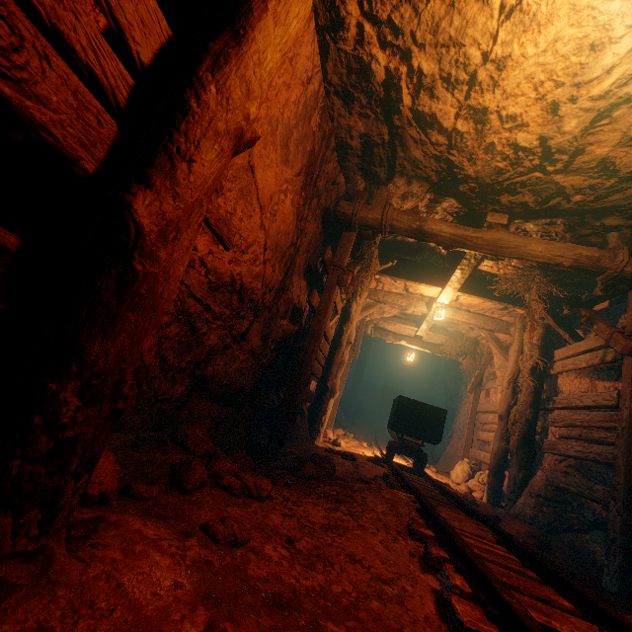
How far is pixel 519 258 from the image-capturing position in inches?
180

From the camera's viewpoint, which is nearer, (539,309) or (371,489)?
(371,489)

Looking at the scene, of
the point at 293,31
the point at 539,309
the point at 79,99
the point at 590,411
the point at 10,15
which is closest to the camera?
the point at 10,15

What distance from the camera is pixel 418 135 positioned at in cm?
413

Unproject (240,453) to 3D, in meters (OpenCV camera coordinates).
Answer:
(-0.78, 1.42, 3.27)

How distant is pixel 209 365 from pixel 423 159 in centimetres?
399

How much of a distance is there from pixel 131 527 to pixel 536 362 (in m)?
7.53

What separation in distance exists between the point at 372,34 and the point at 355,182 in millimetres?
2311

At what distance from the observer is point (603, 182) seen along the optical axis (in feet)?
12.6

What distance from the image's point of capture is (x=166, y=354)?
2.73m

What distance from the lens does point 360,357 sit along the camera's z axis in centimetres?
1720

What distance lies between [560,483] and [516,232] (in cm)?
421

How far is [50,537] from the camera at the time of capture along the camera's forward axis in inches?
41.1

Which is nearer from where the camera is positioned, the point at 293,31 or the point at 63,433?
the point at 63,433

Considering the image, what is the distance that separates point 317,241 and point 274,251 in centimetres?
196

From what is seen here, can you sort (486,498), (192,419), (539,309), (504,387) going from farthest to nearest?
(504,387) > (486,498) > (539,309) > (192,419)

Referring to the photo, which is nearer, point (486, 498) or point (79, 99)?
point (79, 99)

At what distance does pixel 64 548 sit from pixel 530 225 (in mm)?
6366

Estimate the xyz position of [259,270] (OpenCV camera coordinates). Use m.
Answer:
(-0.60, -0.49, 3.34)

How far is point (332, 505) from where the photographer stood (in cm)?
269

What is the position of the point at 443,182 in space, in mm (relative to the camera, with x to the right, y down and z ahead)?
(1889, -1977, 4668)

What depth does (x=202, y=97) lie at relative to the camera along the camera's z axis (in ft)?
4.20

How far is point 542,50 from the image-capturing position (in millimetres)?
2879
